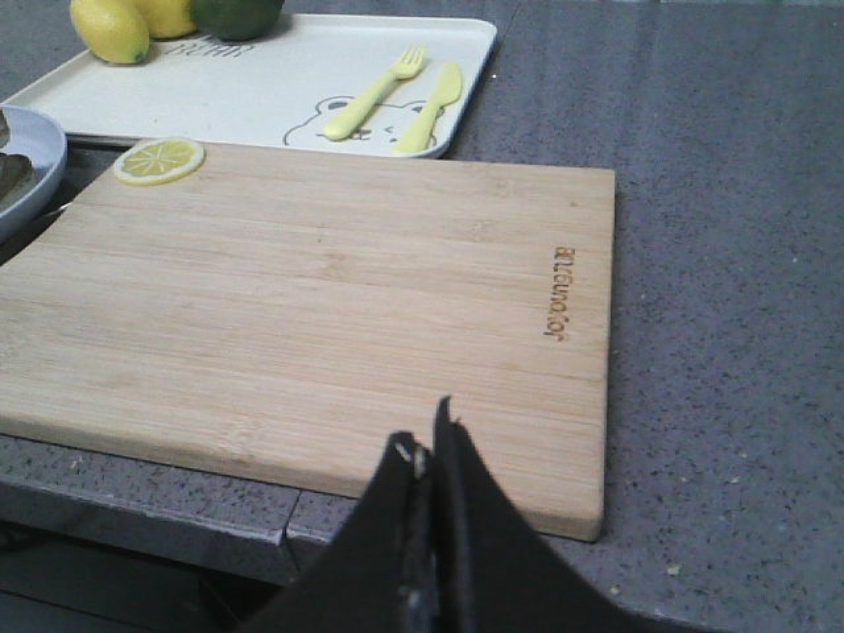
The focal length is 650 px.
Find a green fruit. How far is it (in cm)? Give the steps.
Location: (239, 20)
Endpoints: (193, 20), (277, 20)
Apparent span = 277 - 193 = 84 px
True span ~ 7.9 cm
Distance = focal length * true span / apparent span = 650 * 7.9 / 84 = 61.1 cm
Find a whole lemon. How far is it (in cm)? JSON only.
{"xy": [112, 29], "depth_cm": 58.2}
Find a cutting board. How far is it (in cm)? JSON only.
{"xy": [265, 313], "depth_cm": 31.8}
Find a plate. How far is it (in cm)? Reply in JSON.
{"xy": [40, 139], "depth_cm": 46.5}
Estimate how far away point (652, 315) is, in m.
0.325
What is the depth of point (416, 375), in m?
0.282
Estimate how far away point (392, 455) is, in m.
0.101
